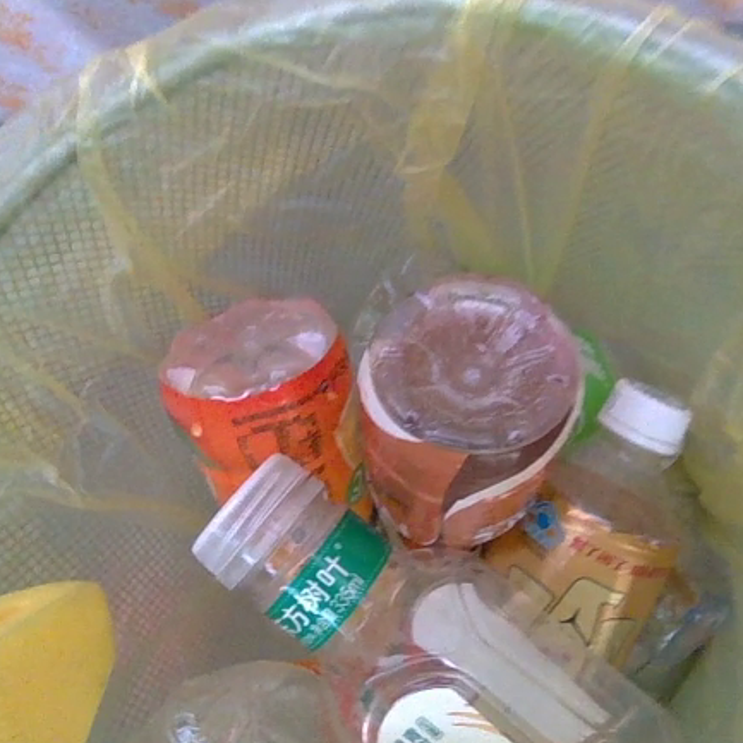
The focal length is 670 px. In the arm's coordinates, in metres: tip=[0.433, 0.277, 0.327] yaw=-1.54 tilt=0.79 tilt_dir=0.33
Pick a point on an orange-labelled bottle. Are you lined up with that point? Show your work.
Orange-labelled bottle: at (261, 395)
Where the gripper would land, going straight down: (567, 588)
Gap right in the picture ≈ -0.083 m
Gap up in the picture ≈ 0.058 m
Picture right, in the arm's axes = (cos(yaw), sin(yaw)) = (cos(-1.54), sin(-1.54)) = (0.031, -1.000)
Picture up, in the arm's axes = (-sin(yaw), cos(yaw)) = (1.000, 0.031)
Move = gap right × picture right + gap up × picture up = -0.083 × (0.031, -1.000) + 0.058 × (1.000, 0.031) = (0.055, 0.085) m
Goal = tip + move = (0.433, 0.277) + (0.055, 0.085) = (0.488, 0.362) m
Length of the move = √(0.055² + 0.085²) = 0.101 m
Lined up (within 0.02 m)? 0.101 ≥ 0.02, so no
